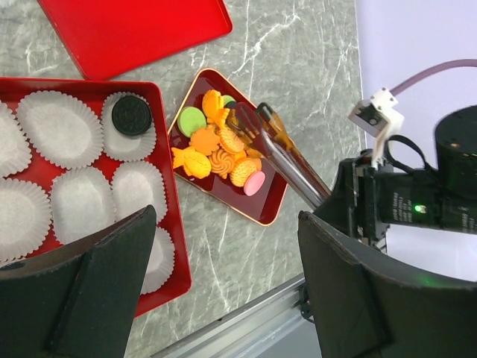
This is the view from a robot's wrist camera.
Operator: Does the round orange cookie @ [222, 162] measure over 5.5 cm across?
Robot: No
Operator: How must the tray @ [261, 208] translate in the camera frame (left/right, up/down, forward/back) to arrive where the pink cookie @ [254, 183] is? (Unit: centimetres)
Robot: 1.4 cm left / 4.4 cm up / 3.9 cm back
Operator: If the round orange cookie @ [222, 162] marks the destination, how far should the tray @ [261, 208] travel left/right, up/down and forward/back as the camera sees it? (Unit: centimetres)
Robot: 6.3 cm left / 7.5 cm up / 8.5 cm back
